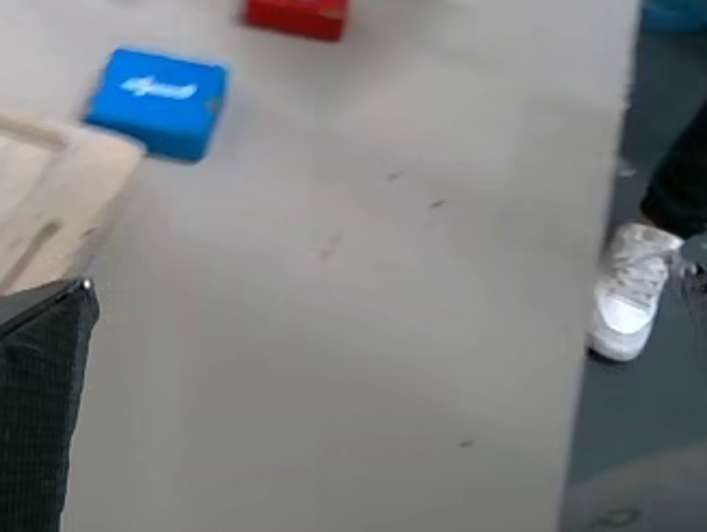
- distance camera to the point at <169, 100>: 8 inches
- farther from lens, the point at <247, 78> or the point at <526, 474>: the point at <247, 78>
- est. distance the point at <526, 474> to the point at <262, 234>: 3 inches
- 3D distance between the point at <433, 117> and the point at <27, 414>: 7 inches
